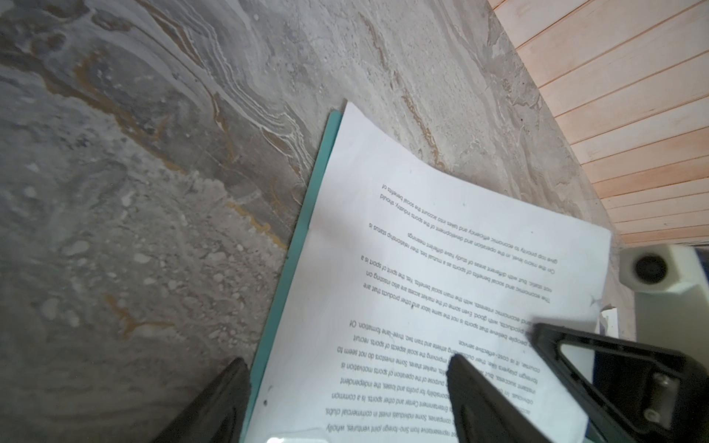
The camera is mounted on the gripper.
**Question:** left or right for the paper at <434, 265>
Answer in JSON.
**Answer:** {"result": "right"}

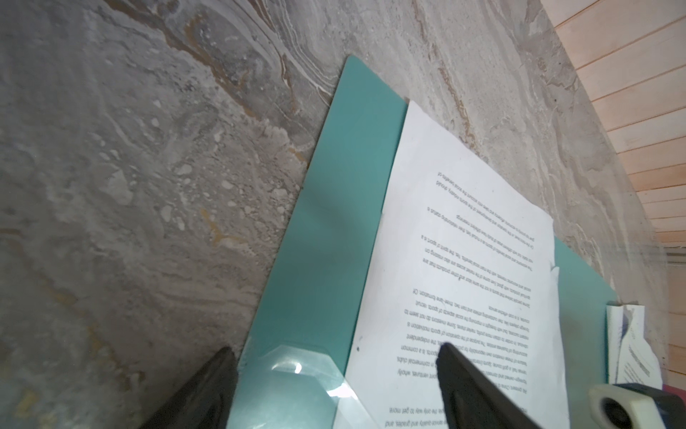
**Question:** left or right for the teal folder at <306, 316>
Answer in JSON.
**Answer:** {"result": "left"}

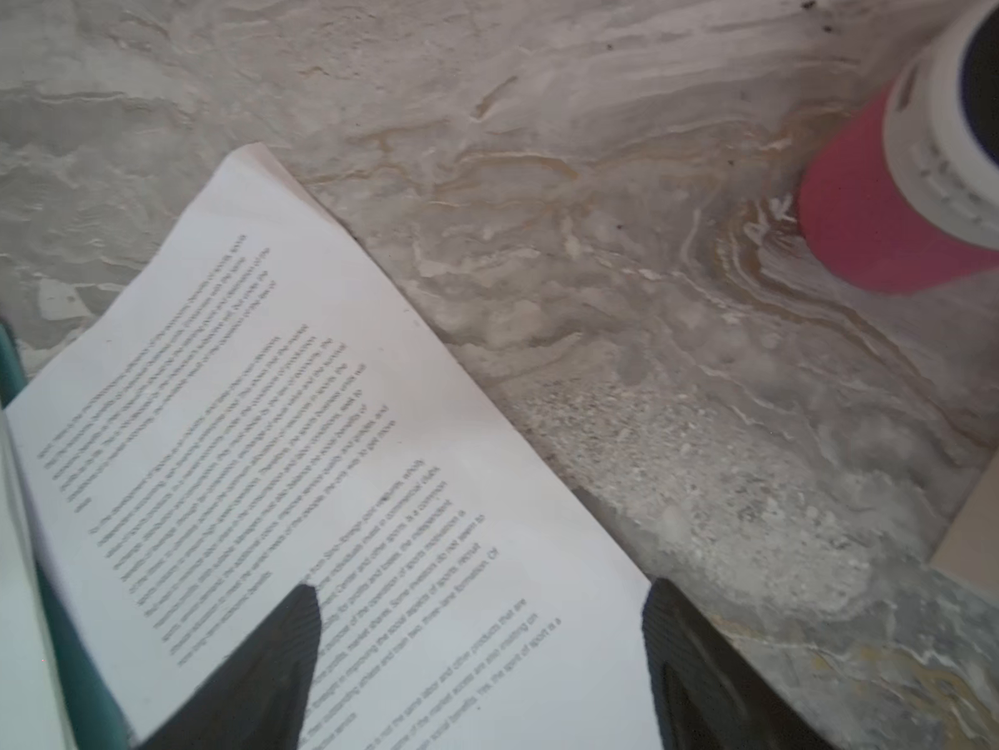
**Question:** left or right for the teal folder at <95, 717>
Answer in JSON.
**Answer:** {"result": "left"}

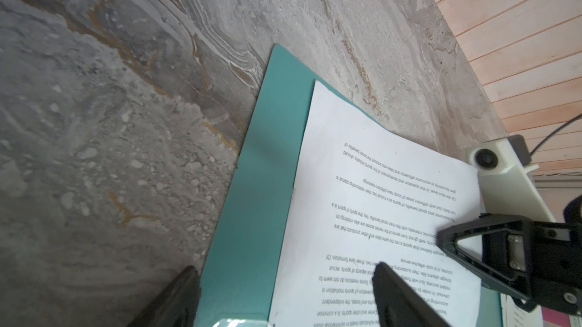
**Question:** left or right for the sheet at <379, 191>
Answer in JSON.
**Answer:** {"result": "right"}

